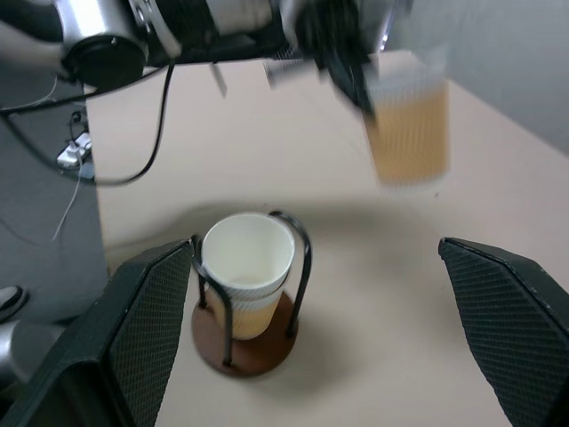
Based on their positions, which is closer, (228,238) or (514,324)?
(514,324)

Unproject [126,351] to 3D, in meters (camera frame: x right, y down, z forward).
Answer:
(-0.027, 0.025, 0.062)

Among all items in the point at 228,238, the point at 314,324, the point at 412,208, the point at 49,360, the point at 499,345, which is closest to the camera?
the point at 49,360

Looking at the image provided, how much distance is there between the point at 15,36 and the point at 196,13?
0.13 m

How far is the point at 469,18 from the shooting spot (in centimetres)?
93.4

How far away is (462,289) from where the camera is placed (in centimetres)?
9.4

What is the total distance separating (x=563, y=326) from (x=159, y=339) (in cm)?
7.8

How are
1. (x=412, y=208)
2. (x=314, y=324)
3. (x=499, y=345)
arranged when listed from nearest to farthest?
1. (x=499, y=345)
2. (x=314, y=324)
3. (x=412, y=208)

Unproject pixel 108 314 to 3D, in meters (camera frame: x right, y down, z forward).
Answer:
(-0.031, 0.018, 0.064)

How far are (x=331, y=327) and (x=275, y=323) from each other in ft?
0.19

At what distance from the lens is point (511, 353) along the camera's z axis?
73 mm

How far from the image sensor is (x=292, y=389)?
1.025ft

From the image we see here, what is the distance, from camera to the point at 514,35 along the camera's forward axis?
85.3cm

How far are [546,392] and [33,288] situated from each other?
4.594 ft

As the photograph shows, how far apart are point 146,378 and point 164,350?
0.034ft

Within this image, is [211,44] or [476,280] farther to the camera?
[211,44]

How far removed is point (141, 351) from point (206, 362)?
27.8cm

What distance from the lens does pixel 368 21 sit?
0.25m

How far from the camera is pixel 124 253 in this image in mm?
395

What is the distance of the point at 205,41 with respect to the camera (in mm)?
290

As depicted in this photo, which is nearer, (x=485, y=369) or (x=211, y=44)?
(x=485, y=369)

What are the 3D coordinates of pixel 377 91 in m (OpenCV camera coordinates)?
(0.067, -0.084, 0.238)

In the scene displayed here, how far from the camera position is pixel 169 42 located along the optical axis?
289 millimetres
